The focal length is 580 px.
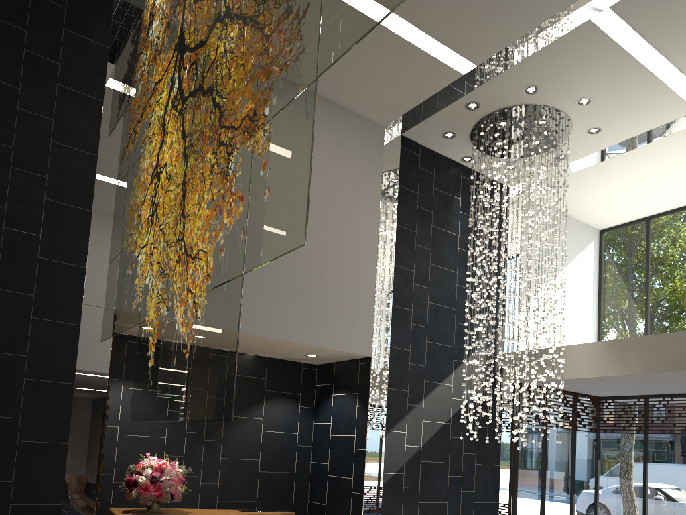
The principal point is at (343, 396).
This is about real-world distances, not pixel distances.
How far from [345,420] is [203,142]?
17.6ft

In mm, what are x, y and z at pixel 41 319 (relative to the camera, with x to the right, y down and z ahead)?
(-2752, -700, 5267)

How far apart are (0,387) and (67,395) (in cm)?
54

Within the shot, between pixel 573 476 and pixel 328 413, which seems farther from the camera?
pixel 573 476

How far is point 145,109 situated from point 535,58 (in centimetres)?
463

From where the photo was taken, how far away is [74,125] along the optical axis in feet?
18.0

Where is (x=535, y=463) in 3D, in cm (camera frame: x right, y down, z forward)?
(313, 108, 940)

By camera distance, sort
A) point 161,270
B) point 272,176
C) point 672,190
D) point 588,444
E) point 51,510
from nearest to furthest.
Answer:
point 272,176, point 161,270, point 51,510, point 672,190, point 588,444

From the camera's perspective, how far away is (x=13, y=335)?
5131 mm

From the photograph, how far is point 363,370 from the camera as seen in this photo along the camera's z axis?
7613 mm

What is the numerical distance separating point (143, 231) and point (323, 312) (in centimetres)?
377

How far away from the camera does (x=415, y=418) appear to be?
7.90 metres

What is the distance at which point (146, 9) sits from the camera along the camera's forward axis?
3965mm

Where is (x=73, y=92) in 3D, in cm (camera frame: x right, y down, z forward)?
(-257, -289, 550)

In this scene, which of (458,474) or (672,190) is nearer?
(458,474)

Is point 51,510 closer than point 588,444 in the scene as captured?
Yes

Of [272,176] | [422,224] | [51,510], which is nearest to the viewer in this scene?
[272,176]

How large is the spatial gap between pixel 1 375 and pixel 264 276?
2868 millimetres

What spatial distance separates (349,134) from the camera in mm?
7436

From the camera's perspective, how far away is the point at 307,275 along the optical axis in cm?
697

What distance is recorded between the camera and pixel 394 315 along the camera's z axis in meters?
7.76

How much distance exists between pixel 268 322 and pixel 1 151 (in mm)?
2957

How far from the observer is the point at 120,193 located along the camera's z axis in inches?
159
